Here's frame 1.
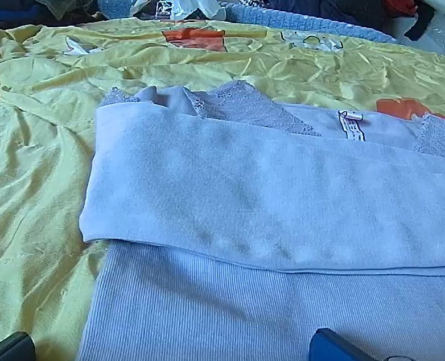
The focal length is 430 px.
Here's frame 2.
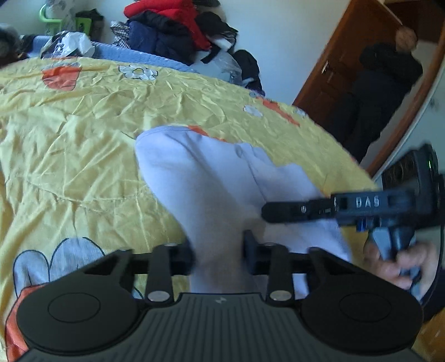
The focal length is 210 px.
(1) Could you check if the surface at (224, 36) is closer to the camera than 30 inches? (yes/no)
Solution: No
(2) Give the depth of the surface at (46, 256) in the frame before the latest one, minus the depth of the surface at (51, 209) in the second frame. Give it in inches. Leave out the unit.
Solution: 2.3
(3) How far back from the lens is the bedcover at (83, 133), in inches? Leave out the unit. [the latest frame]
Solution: 7.5
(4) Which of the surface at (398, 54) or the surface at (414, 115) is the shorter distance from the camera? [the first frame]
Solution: surface at (414, 115)
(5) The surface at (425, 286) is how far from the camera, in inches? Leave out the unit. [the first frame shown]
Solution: 6.8
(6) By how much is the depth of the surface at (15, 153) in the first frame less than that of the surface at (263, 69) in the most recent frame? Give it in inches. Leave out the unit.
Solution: 58.8
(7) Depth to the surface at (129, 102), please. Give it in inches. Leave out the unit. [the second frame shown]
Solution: 11.1
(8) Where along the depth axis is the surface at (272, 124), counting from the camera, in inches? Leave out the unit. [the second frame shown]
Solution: 18.8
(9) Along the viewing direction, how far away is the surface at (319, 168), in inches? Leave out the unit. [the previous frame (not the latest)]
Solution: 9.8
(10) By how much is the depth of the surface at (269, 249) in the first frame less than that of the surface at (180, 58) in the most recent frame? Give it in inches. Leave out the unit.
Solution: 40.2
